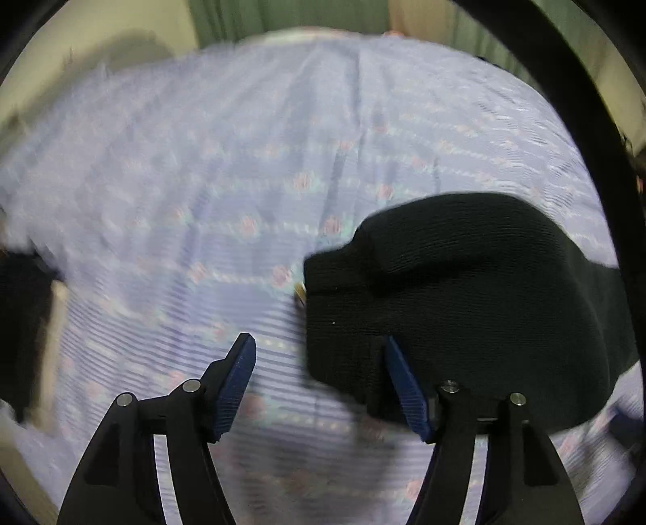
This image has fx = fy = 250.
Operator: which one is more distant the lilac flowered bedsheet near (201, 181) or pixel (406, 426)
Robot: The lilac flowered bedsheet near (201, 181)
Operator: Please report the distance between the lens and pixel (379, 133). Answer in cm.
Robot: 27 cm
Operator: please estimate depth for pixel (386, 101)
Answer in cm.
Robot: 31 cm
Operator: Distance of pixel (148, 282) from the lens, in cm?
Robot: 21 cm
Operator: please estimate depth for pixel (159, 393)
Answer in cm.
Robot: 17 cm
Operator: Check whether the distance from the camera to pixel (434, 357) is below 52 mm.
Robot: No
